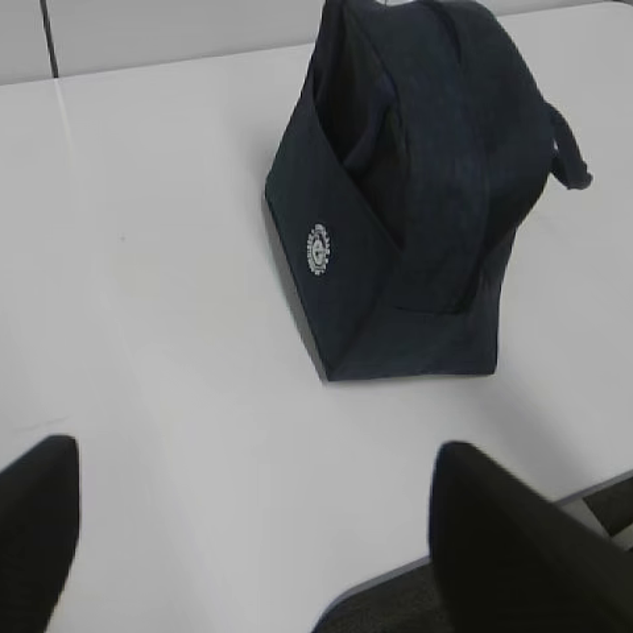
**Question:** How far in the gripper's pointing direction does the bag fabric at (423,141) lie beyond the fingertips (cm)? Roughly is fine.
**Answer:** 24

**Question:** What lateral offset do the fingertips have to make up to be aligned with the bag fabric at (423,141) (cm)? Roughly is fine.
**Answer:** right 9

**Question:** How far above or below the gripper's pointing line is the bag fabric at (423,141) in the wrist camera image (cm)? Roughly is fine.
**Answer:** up 3

